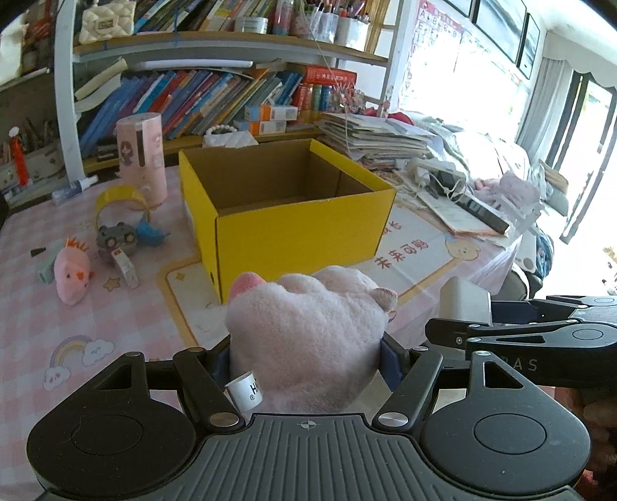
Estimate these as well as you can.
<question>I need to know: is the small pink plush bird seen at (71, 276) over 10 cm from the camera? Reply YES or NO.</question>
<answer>YES.</answer>
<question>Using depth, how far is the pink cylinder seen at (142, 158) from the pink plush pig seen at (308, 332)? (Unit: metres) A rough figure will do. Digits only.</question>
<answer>0.44</answer>
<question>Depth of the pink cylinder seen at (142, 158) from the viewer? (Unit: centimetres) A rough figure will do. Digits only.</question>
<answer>39</answer>
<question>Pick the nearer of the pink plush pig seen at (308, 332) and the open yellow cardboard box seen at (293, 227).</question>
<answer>pink plush pig</answer>
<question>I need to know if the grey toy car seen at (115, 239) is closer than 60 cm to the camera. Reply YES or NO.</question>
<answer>YES.</answer>
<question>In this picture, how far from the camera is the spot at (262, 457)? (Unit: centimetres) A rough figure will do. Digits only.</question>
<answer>5</answer>
